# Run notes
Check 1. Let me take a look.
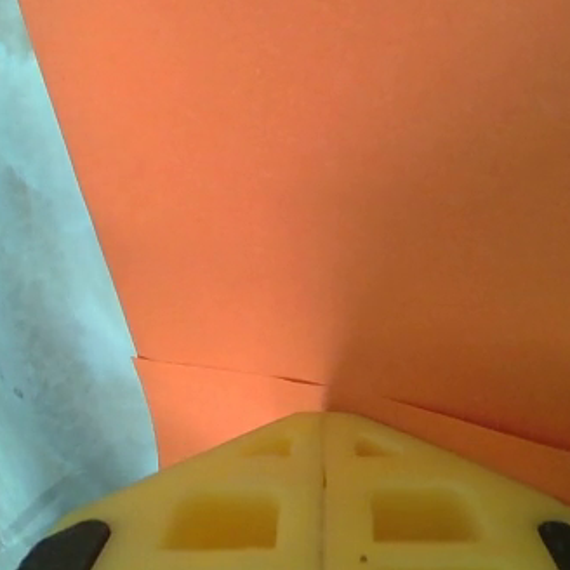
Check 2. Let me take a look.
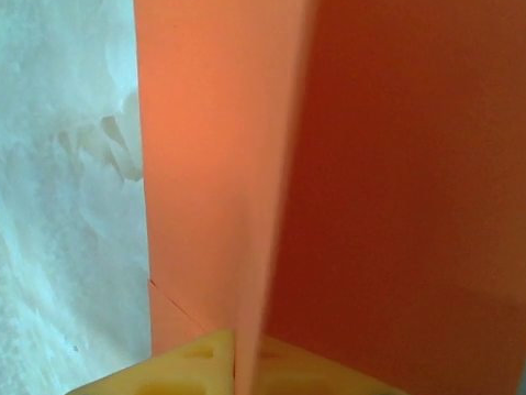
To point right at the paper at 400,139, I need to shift 26 mm right and 49 mm up.
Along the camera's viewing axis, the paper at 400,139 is 70 mm out.
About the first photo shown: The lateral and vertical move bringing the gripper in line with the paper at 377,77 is 5 mm right and 52 mm up.
